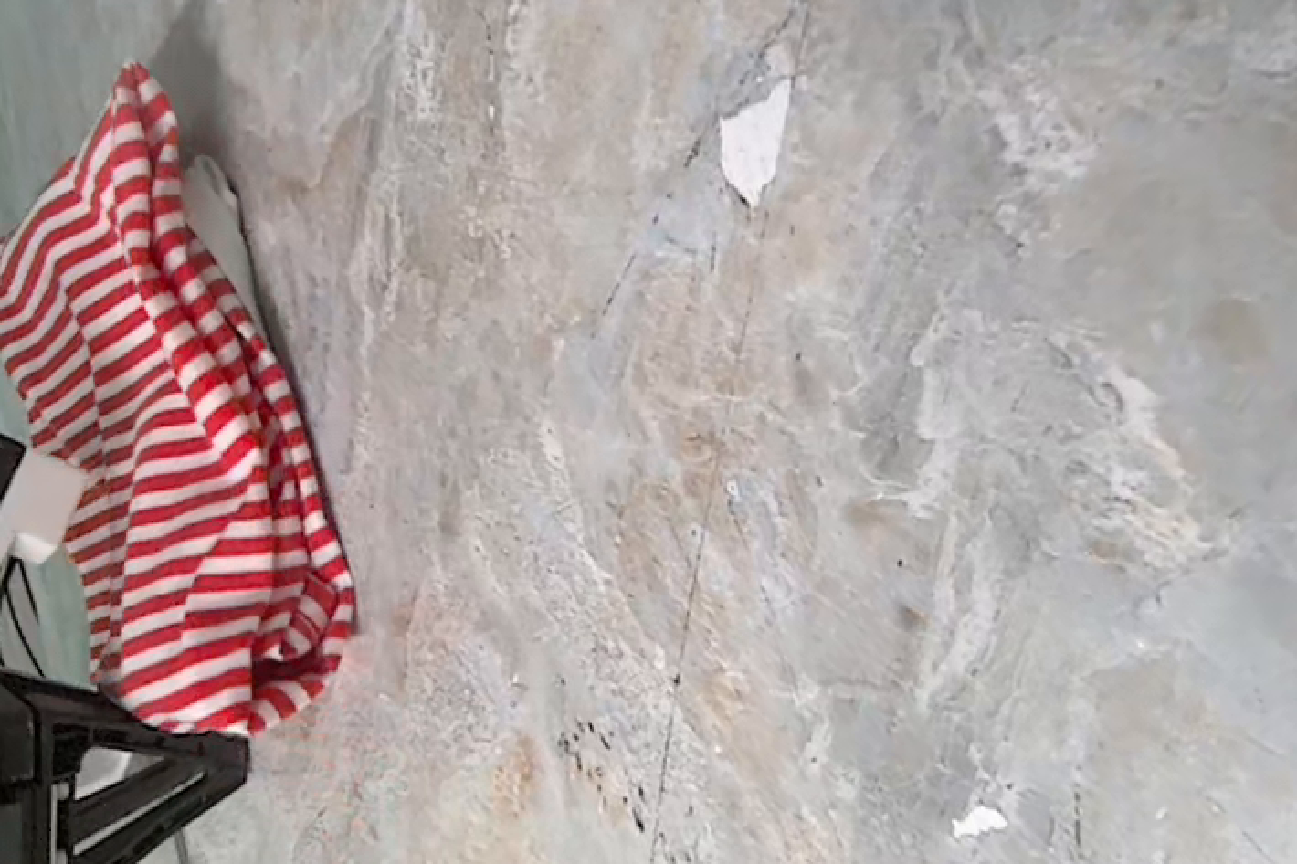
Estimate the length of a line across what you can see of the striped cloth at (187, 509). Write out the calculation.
Actual span ≈ 17.2 cm
Edge pixels: (76, 157), (257, 730)
Span in the image = √((257 − 76)² + (730 − 157)²) = 601 px
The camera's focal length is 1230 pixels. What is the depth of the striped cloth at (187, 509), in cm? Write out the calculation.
Depth = focal length × actual span / span in the image = 1230 × 17.2 / 601 = 35.2 cm
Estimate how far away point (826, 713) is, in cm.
22.2
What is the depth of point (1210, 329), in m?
0.16
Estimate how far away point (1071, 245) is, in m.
0.17
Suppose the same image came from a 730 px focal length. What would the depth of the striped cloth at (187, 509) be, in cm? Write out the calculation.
Depth = focal length × actual span / span in the image = 730 × 17.2 / 601 = 20.9 cm
